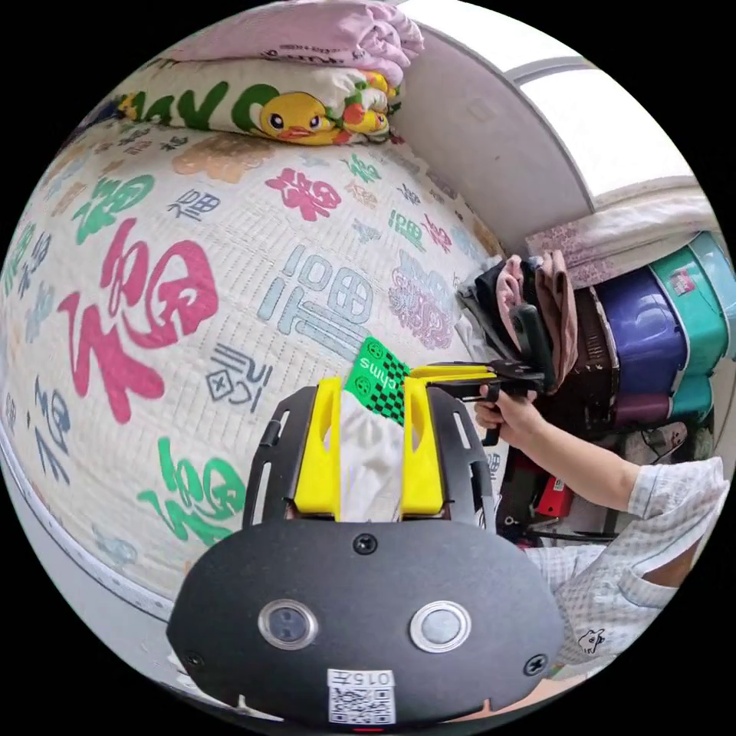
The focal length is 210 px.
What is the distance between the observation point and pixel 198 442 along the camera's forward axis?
0.151 m

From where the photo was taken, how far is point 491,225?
2.532 ft

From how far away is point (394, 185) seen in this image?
0.431 metres

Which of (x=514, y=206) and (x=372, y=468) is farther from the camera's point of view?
(x=514, y=206)

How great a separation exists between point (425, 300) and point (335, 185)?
0.291 metres

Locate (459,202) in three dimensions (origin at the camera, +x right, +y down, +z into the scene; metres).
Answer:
(0.359, -0.715, 0.670)

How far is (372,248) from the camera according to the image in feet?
1.072

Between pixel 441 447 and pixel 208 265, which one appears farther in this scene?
pixel 208 265

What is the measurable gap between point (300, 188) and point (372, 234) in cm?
15.3

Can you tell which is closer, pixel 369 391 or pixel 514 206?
pixel 369 391

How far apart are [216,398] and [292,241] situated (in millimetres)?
217

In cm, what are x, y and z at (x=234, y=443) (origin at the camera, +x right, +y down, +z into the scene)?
(-12.9, 6.3, 17.0)

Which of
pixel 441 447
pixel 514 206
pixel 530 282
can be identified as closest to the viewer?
pixel 441 447

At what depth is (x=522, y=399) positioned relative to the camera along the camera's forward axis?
0.704 ft

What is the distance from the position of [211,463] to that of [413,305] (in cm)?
35.7

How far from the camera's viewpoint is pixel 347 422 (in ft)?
0.774

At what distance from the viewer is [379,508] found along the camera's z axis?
230mm

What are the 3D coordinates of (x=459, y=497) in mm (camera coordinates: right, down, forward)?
(29, 41, 61)

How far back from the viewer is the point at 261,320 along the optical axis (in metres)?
0.206

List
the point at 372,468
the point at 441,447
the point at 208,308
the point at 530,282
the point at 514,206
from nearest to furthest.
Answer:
1. the point at 441,447
2. the point at 208,308
3. the point at 372,468
4. the point at 530,282
5. the point at 514,206

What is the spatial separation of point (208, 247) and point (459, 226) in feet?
2.419

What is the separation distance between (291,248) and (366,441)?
263 mm

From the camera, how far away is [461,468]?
0.071 meters
